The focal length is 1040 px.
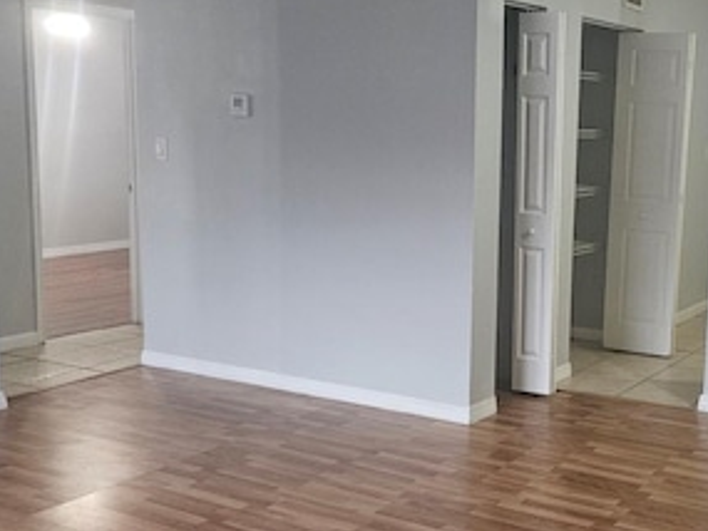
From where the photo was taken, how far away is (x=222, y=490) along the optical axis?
4.10 meters

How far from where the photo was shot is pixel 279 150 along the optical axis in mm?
5363

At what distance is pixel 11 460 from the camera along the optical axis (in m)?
4.52

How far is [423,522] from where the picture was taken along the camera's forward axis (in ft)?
12.2

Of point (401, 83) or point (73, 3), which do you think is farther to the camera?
point (73, 3)

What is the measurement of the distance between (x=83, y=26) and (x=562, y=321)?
20.4ft

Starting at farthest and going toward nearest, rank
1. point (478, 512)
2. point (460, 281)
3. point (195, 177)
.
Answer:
point (195, 177)
point (460, 281)
point (478, 512)

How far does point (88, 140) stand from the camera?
10.4 m

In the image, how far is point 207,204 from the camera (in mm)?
5728

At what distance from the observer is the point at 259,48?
17.6ft

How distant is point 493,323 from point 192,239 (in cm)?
177

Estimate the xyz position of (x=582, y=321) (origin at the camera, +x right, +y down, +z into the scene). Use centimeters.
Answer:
(151, 37, 673)

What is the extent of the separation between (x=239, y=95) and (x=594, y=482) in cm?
272

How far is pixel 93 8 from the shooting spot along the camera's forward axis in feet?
21.2

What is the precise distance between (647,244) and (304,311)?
85.1 inches

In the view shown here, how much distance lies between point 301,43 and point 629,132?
2100 millimetres

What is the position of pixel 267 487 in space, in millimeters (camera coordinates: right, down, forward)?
(-325, 860, 4113)

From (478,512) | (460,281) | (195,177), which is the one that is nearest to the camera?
(478,512)

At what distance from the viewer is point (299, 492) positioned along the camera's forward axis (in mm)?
4051

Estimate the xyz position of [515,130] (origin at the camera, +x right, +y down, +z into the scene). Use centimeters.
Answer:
(83, -69, 530)

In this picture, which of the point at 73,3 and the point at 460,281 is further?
the point at 73,3

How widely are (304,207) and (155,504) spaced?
1833 mm

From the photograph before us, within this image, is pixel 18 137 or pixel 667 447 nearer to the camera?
pixel 667 447
